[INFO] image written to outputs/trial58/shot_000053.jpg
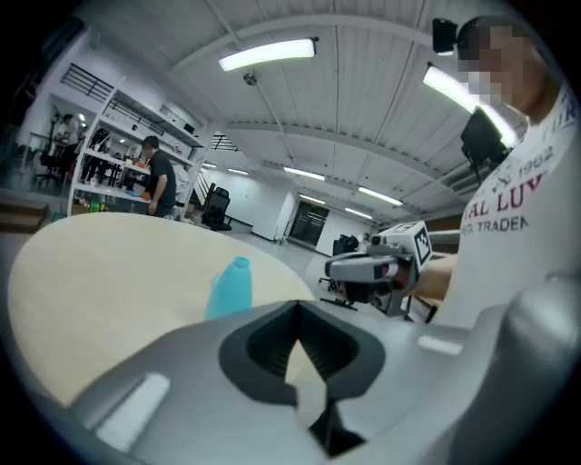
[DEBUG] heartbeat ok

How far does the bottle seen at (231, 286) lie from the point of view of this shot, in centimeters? 19 centimetres
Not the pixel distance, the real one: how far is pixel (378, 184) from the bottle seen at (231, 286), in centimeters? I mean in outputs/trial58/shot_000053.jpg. 428 centimetres
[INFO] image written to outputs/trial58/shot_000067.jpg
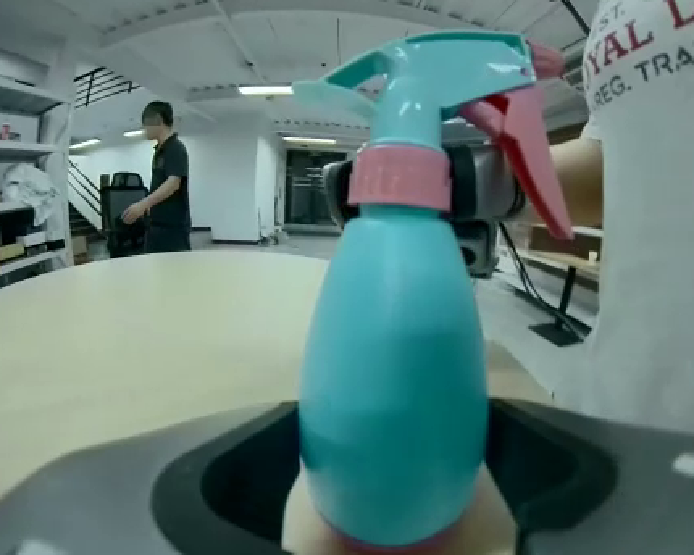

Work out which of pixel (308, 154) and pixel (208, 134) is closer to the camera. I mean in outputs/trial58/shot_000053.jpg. pixel (208, 134)
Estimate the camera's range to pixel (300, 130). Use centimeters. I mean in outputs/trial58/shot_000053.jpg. 232 centimetres
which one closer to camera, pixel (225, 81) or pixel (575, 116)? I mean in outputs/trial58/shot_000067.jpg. pixel (575, 116)
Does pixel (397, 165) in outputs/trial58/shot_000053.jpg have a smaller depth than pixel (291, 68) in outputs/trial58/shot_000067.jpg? yes
